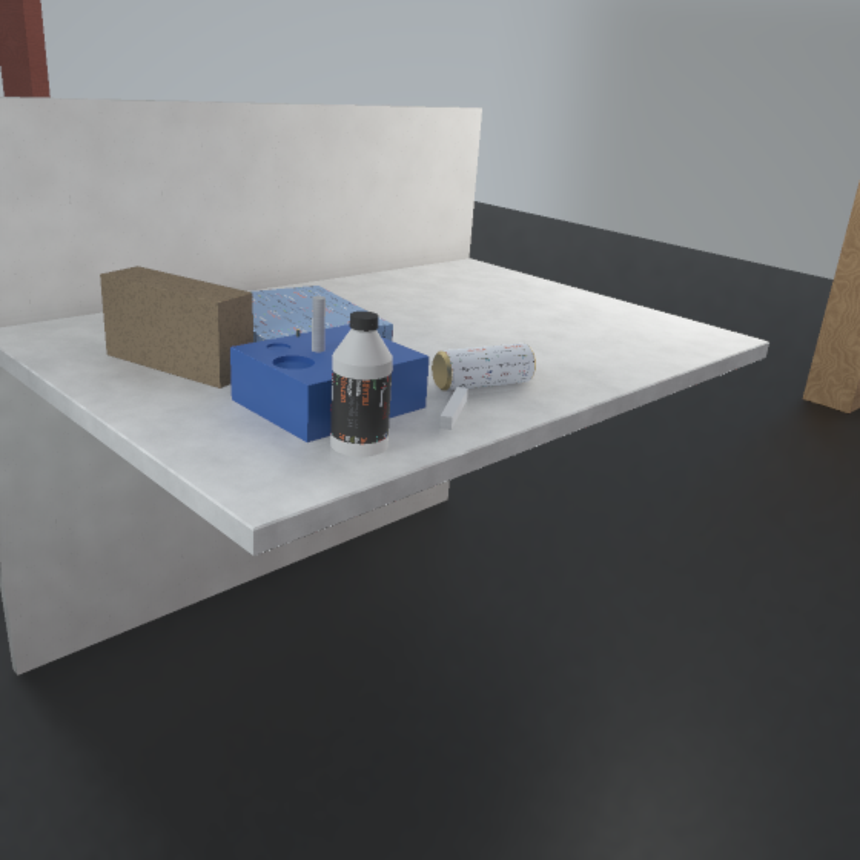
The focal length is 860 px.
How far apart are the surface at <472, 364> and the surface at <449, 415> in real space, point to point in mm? 123
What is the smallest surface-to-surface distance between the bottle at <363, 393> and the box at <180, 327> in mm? 200
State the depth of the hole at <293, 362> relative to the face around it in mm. 7
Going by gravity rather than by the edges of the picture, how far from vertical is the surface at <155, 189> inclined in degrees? 0
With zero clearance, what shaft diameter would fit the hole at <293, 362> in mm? 48
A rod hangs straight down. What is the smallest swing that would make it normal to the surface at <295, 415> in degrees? 90
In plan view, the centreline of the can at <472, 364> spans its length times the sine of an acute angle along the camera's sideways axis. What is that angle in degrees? 62
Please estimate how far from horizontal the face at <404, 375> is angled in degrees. 90
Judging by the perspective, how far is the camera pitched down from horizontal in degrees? 23
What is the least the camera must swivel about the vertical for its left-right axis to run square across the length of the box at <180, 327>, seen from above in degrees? 63
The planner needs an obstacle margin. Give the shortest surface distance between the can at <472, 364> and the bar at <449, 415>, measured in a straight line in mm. 8
